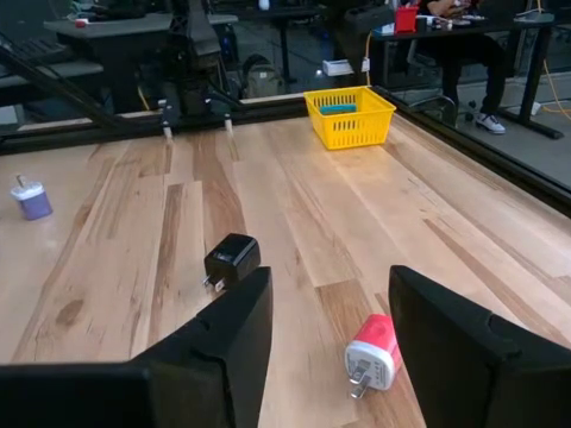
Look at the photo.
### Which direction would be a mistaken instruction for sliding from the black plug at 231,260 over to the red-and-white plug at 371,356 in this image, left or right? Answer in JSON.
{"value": "left"}

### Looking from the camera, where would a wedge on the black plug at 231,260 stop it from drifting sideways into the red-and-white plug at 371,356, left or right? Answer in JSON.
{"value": "right"}

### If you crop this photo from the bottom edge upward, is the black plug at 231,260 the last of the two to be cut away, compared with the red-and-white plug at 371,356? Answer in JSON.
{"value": "yes"}

